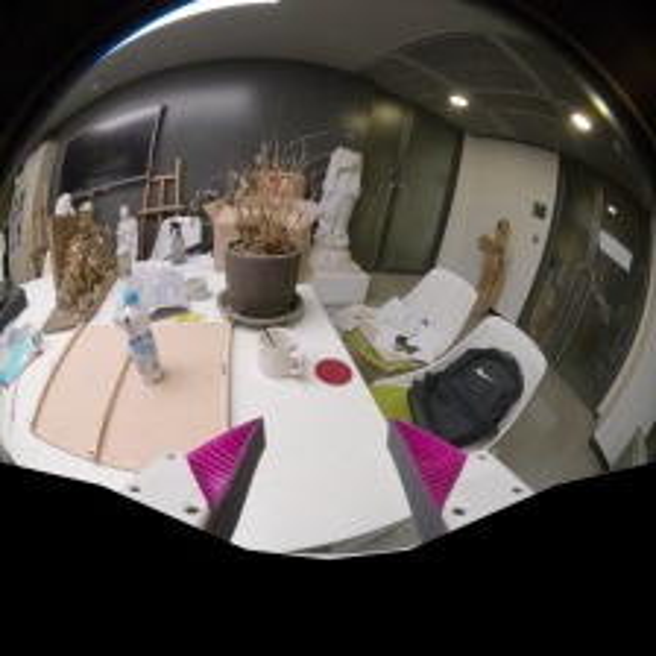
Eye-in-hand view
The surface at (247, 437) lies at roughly 12.2 cm from the camera.
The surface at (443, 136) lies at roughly 271.6 cm from the camera.
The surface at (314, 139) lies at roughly 218.6 cm from the camera.
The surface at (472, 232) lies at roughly 330.1 cm from the camera.
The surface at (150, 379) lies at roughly 44.3 cm from the camera.
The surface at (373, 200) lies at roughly 306.2 cm from the camera.
